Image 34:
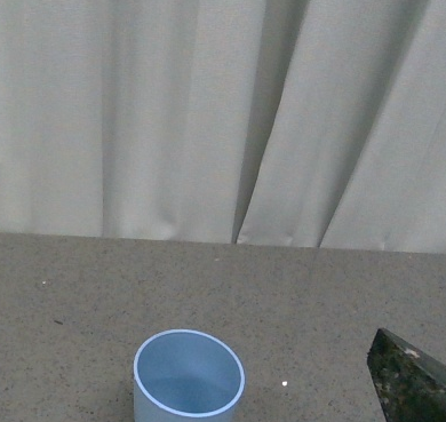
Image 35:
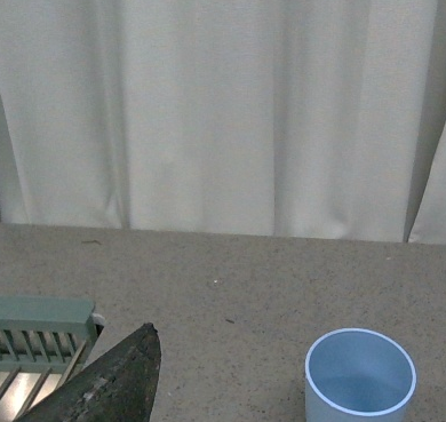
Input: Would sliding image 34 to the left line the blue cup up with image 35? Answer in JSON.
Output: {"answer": "no"}
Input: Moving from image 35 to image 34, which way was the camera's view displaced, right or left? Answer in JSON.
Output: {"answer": "right"}
